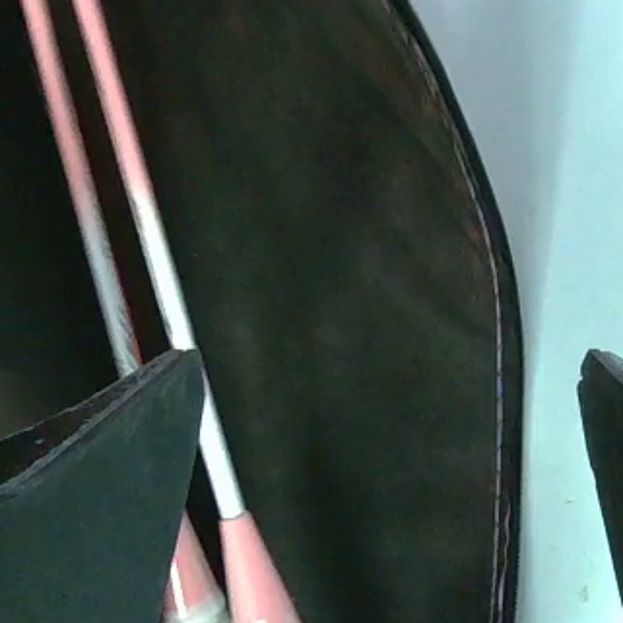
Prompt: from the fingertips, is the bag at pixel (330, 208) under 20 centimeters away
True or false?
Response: True

